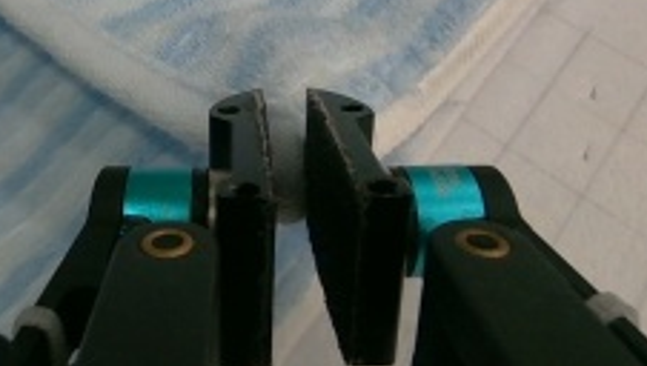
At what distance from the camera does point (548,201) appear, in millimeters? Approximately 154 millimeters.
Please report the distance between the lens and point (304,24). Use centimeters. About 15.9 centimeters from the camera.
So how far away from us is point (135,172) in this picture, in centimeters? 8.3 centimeters from the camera.
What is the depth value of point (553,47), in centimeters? It's about 17.6 centimeters away.
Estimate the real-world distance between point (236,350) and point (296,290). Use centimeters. The distance is about 4.7 centimeters.
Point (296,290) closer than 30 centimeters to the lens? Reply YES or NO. YES
